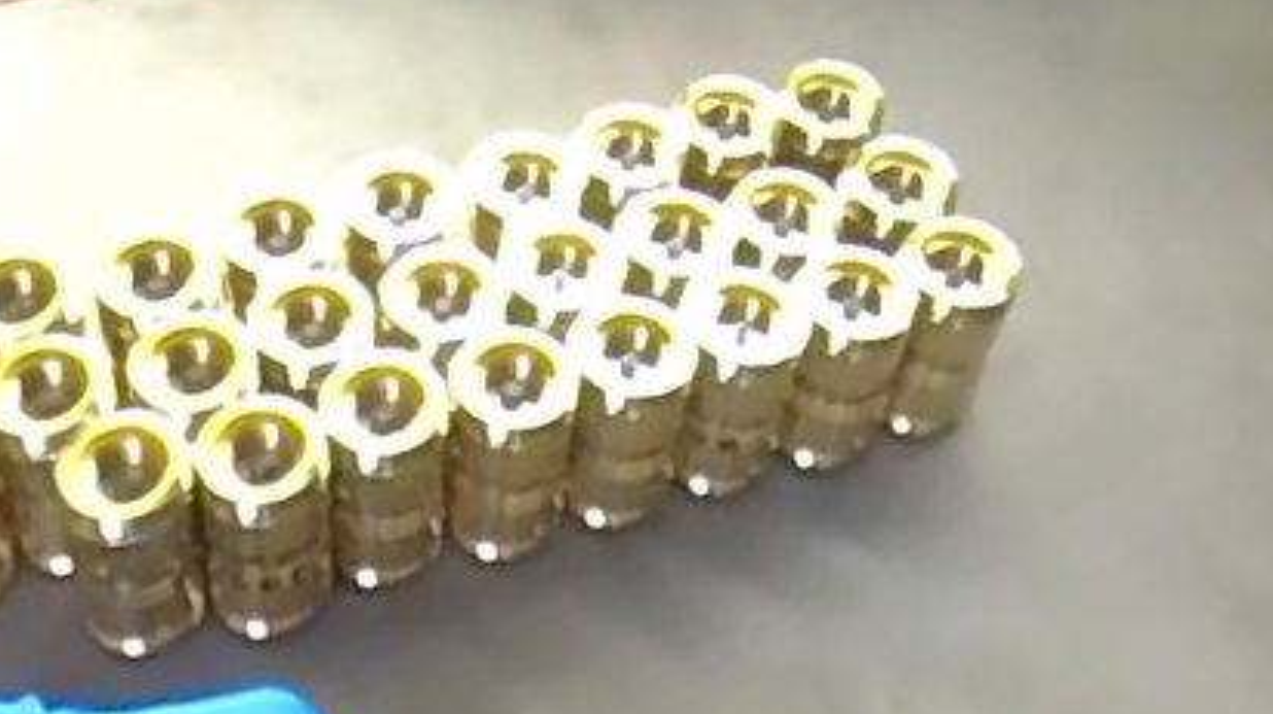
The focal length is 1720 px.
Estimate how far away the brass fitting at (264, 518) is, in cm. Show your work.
Endpoints: (250, 396), (279, 637)
True size: about 6.1 cm
Size in pixels = sqrt((279 - 250)^2 + (637 - 396)^2) = 243 px
Depth = focal length * true size / size in pixels = 1720 * 6.1 / 243 = 43.2 cm
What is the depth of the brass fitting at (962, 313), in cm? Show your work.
Endpoints: (959, 214), (943, 434)
True size: about 6.2 cm
Size in pixels = sqrt((959 - 943)^2 + (434 - 214)^2) = 221 px
Depth = focal length * true size / size in pixels = 1720 * 6.2 / 221 = 48.3 cm
